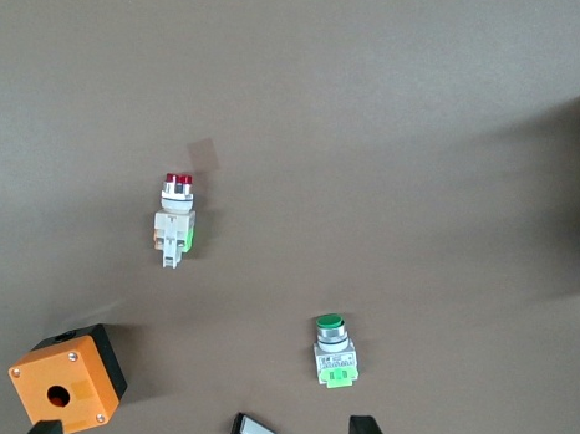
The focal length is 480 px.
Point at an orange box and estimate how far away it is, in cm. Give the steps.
Position in the image: (67, 378)
Edge pixels: (51, 337), (87, 428)
Apparent size = √((87 - 51)² + (428 - 337)²) = 98 px
Real size ≈ 9.5 cm
Distance from the camera = focal length · real size / apparent size = 480 · 9.5 / 98 = 46.5 cm
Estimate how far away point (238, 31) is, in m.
0.41
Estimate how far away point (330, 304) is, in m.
0.47
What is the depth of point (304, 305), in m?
0.47
